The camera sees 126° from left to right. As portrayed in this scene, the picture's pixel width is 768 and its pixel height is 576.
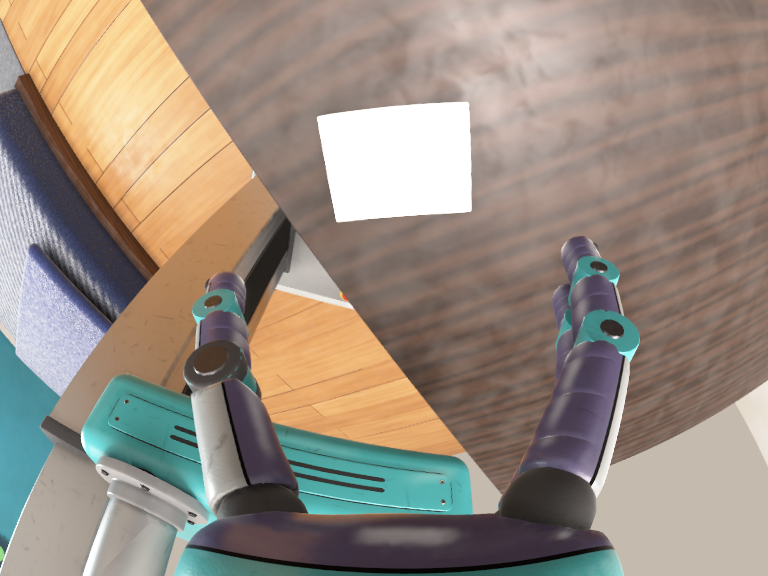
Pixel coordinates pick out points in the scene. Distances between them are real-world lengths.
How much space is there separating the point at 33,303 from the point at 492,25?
1751 millimetres

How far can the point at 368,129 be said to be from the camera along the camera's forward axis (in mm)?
212

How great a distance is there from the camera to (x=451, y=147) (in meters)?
0.217

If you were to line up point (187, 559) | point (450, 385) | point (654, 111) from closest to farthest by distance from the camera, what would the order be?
1. point (187, 559)
2. point (654, 111)
3. point (450, 385)

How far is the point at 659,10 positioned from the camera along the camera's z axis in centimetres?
13.5

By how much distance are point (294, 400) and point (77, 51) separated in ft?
6.037

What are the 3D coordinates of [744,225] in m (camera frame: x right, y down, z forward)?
(0.383, -0.066, 0.222)

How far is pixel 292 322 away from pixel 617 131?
129.6 centimetres

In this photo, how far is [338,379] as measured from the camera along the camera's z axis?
1545 millimetres

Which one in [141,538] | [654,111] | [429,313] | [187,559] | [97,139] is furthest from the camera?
[97,139]

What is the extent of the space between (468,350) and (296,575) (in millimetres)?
316

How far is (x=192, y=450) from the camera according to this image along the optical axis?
0.189m

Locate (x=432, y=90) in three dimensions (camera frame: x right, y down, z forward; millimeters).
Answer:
(31, -127, 197)

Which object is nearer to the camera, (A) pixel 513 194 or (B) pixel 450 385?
(A) pixel 513 194

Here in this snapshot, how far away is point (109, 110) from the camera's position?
2.735ft

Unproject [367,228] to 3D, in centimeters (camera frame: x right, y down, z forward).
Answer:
(-1.2, -4.5, 25.9)

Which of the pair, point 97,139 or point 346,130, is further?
point 97,139

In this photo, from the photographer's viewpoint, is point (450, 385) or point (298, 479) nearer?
point (298, 479)

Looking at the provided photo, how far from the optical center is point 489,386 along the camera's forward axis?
0.364 meters

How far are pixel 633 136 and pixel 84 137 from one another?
1.553 metres

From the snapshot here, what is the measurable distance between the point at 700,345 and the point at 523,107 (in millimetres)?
403

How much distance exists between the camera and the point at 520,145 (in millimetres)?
214

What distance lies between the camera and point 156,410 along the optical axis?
200 millimetres
